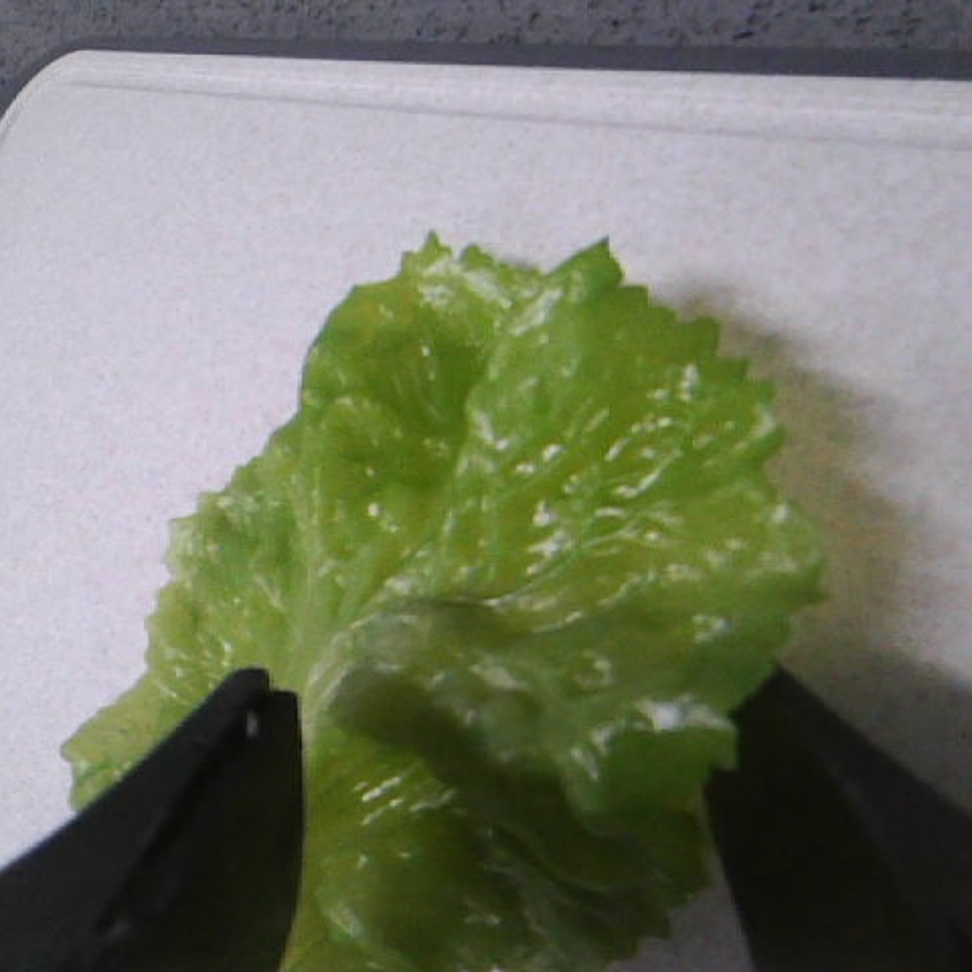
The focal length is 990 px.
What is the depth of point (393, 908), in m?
0.11
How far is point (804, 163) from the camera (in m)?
0.15
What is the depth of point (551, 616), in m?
0.12
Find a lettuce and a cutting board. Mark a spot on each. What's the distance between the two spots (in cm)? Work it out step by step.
Lettuce: pixel (517, 557), depth ≈ 12.6 cm
Cutting board: pixel (910, 248), depth ≈ 13.8 cm
Difference across the image ≈ 6.9 cm
Depth difference = 13.8 - 12.6 = 1.2 cm
Total distance = √(difference across the image² + depth difference²) = √(6.9² + 1.2²) = 7.0 cm
